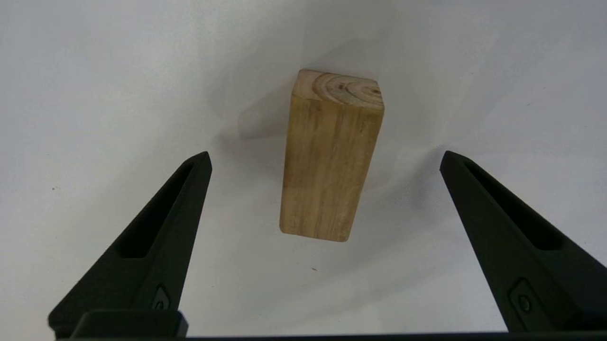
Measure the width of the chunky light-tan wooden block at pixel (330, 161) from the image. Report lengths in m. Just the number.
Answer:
0.028
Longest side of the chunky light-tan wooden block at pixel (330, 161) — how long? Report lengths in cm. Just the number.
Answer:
6.4
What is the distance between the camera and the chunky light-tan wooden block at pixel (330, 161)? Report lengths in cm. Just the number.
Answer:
10.4
